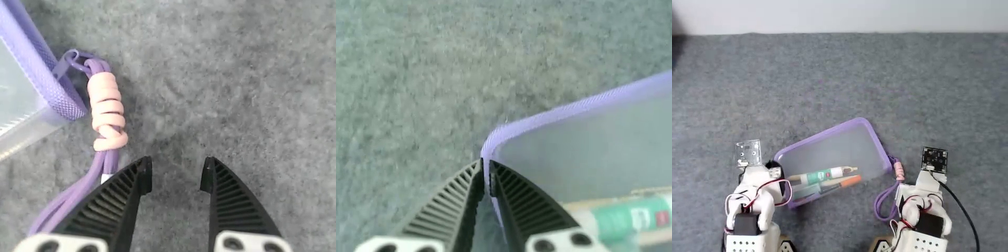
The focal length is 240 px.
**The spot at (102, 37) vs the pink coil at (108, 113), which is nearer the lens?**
The pink coil at (108, 113)

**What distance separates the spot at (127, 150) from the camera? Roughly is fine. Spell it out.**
Five inches

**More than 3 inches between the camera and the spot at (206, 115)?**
Yes

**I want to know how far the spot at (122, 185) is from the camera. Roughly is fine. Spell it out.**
Four inches

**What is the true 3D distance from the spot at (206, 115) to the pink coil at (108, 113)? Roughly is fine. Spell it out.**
Two inches

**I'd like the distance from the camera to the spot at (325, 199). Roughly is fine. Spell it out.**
Five inches

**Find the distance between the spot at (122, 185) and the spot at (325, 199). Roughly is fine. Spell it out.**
Five inches

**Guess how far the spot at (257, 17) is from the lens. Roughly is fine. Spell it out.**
Six inches

